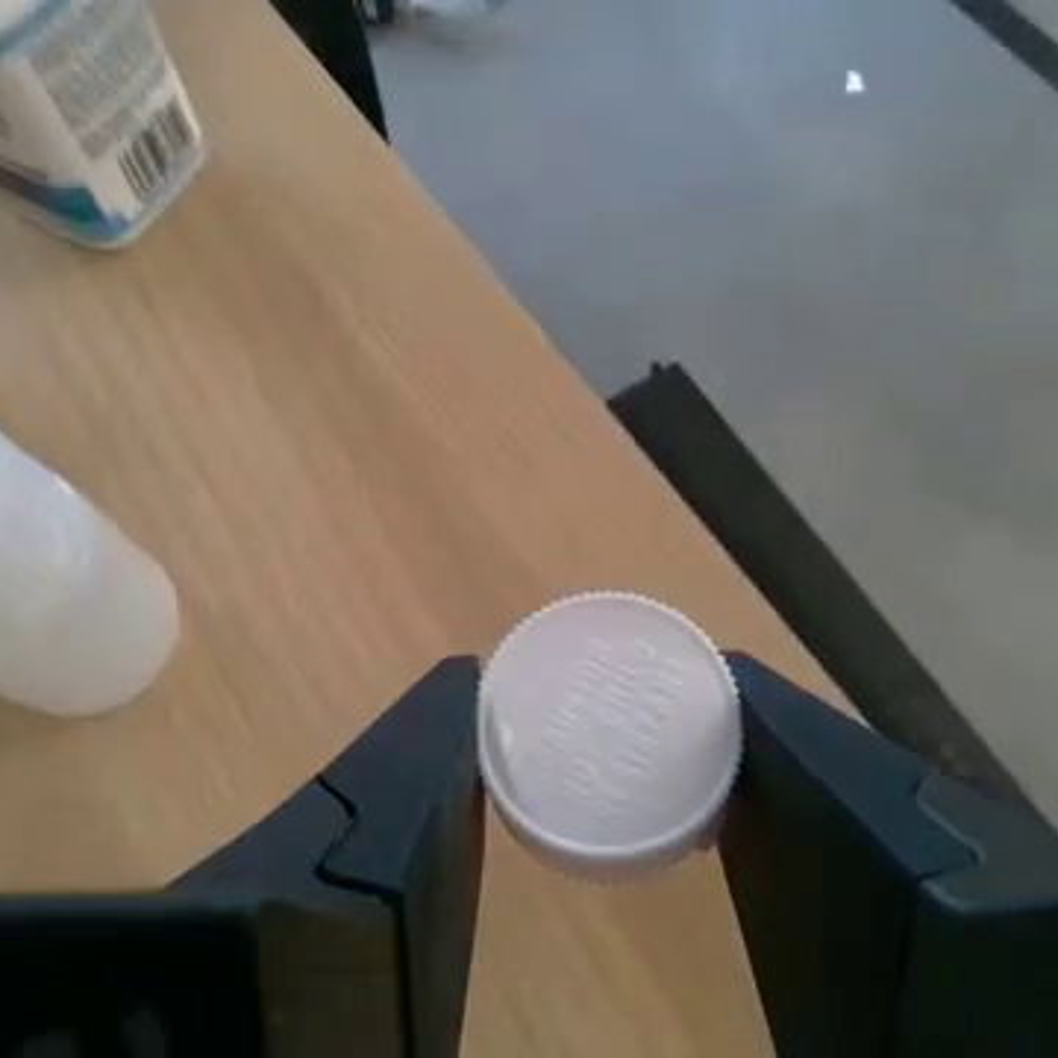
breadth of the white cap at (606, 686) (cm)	2.4
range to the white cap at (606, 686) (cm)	9.0
